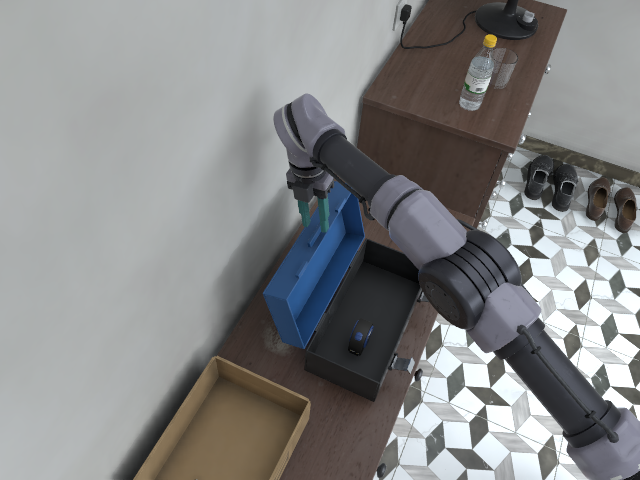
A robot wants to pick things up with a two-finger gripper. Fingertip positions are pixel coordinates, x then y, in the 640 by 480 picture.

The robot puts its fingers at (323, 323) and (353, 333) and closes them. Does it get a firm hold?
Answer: No

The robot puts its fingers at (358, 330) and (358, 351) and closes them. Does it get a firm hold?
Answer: No

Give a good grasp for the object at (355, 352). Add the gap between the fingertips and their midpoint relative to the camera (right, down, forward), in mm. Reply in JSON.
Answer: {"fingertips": [[348, 330], [372, 341]], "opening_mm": 59, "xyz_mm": [92, 216, 1302]}

